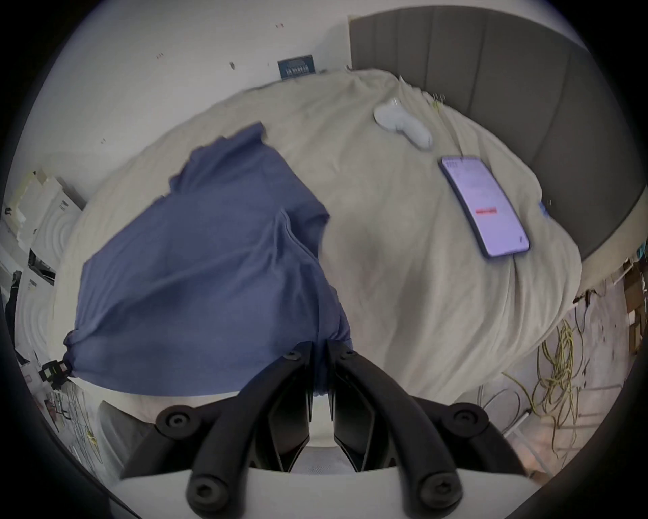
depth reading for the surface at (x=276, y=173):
226 millimeters
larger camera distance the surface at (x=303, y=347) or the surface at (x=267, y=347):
The surface at (x=267, y=347)
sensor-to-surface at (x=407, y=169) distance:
218 millimeters
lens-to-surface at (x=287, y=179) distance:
220 millimeters
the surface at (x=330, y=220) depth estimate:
196 millimeters
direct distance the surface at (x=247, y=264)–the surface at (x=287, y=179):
115 millimeters
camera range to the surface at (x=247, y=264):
180 millimeters
